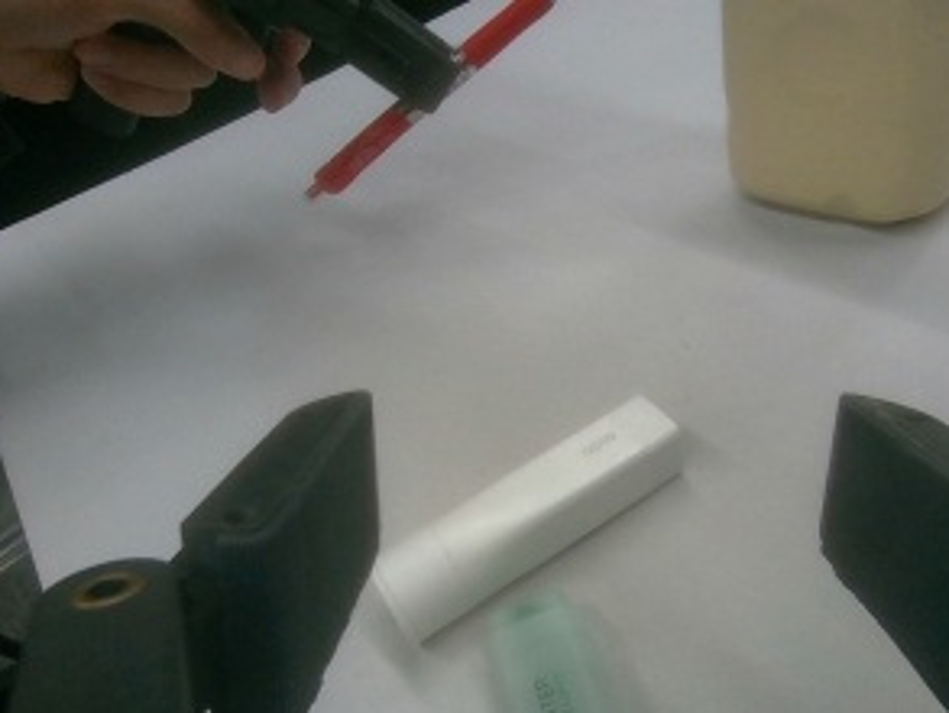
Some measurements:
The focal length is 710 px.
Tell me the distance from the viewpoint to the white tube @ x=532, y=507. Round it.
18 cm
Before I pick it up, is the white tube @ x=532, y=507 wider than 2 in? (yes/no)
no
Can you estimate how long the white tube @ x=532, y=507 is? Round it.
9 cm
